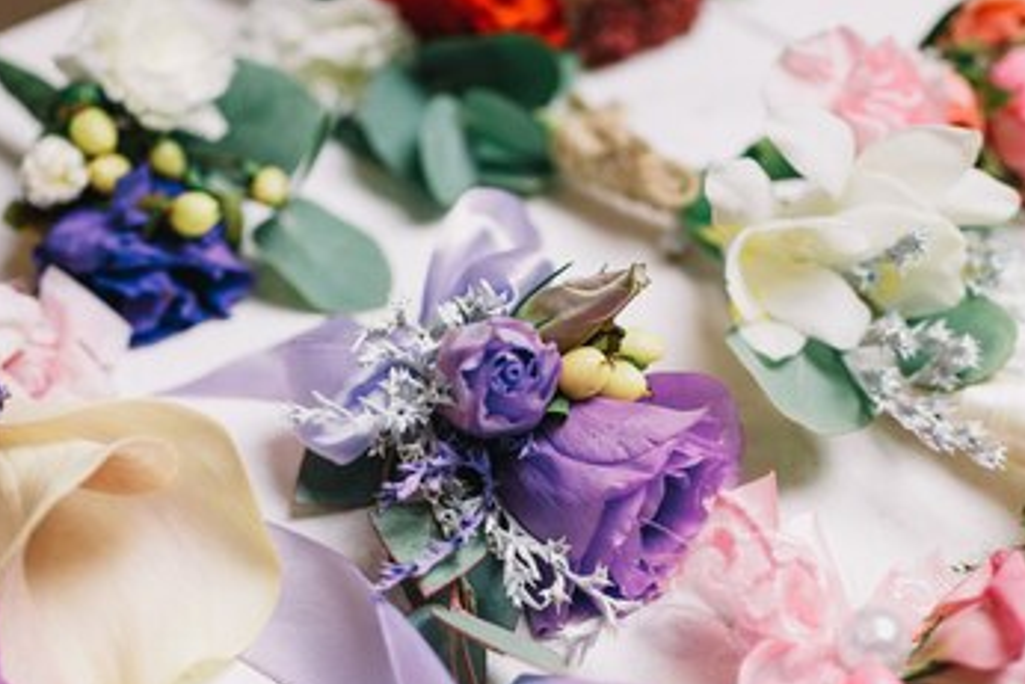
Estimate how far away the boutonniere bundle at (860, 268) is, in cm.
43.1
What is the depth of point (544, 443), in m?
0.40
